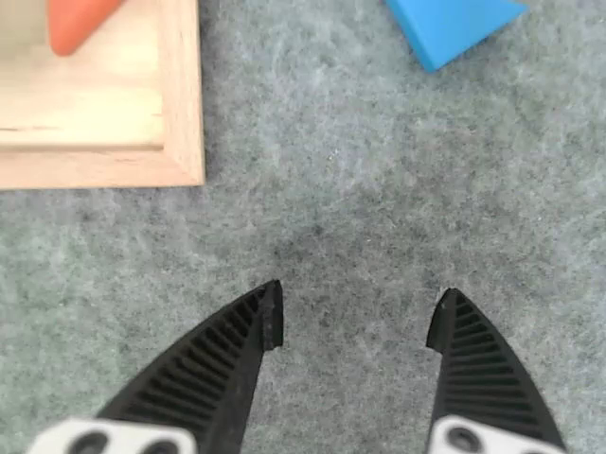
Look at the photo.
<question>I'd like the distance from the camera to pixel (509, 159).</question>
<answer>approx. 14.5 cm</answer>
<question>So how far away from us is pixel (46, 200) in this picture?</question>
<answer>approx. 12.4 cm</answer>
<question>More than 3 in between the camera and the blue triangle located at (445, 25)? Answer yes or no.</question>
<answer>yes</answer>
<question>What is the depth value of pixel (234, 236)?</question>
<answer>approx. 13.3 cm</answer>
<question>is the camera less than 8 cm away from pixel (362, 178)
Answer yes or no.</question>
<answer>no</answer>
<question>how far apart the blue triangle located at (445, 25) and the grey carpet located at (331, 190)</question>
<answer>approx. 6.0 cm</answer>
